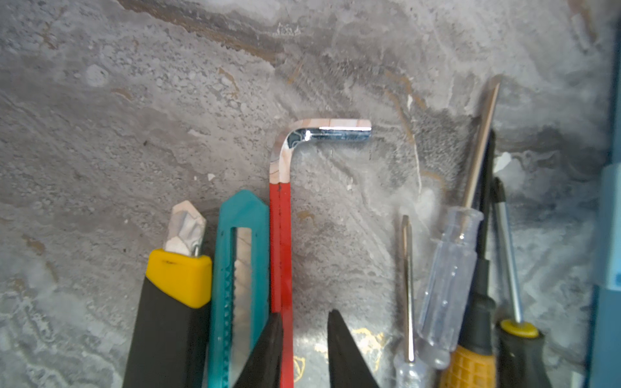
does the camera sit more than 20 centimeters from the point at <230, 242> no
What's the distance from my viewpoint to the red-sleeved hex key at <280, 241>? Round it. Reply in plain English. Approximately 10 centimeters.
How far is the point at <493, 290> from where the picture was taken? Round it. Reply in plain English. Roughly 12 centimeters.
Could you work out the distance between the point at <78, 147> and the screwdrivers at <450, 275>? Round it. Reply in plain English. Roughly 19 centimeters in a straight line.
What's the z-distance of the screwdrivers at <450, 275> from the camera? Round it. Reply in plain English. The camera is 11 centimeters from the screwdrivers at <450, 275>.
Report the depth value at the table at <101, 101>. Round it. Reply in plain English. The camera is 11 centimeters from the table at <101, 101>.
